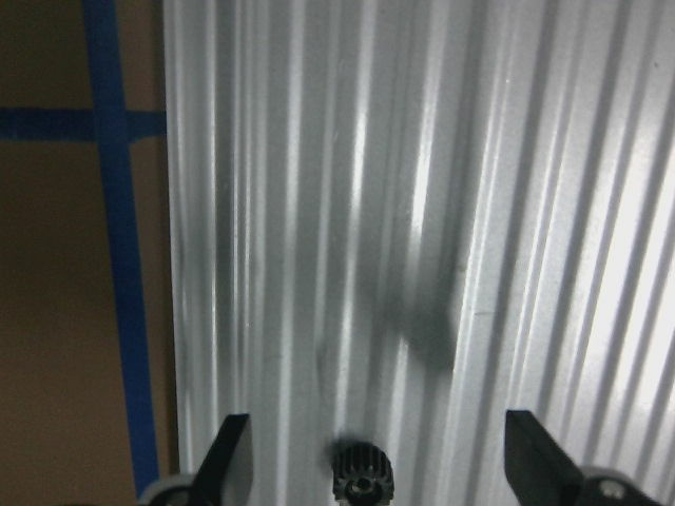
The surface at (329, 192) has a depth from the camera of 154 millimetres.
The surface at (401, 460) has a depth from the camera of 182 millimetres.
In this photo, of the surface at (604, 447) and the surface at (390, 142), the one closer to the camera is the surface at (390, 142).
